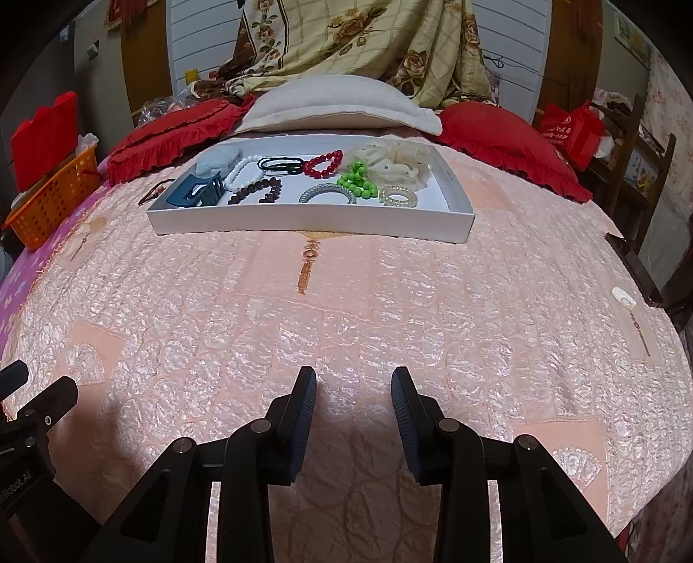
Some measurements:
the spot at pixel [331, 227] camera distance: 23.3 cm
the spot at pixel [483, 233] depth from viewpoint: 24.8 cm
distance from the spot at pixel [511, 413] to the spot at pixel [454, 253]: 14.7 cm
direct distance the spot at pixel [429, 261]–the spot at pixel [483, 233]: 8.7 cm
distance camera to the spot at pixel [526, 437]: 6.6 cm
